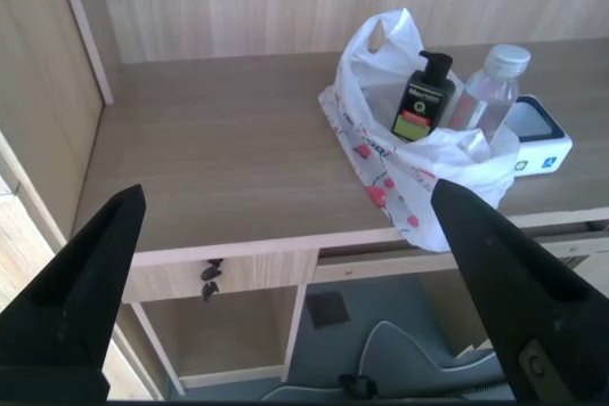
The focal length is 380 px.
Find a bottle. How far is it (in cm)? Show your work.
Pixel: (430, 89)
Opposite edges: (405, 88), (446, 105)
Span in the image = sqrt((446 - 405)^2 + (105 - 88)^2) = 44 px
True span ≈ 6.2 cm
Depth = focal length * true span / span in the image = 380 * 6.2 / 44 = 53.5 cm
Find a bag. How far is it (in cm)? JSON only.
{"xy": [400, 168], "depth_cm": 45.9}
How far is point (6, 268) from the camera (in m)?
0.450
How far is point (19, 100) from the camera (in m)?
0.370
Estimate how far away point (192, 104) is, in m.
0.652
